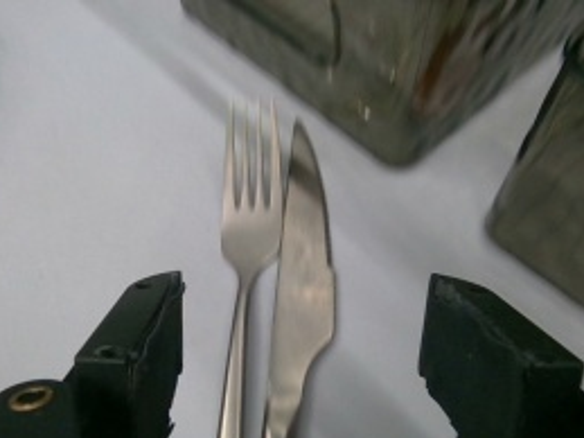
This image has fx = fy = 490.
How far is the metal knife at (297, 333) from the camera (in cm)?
16.9
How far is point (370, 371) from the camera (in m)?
0.160
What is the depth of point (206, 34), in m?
0.238
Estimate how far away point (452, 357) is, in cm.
8.9
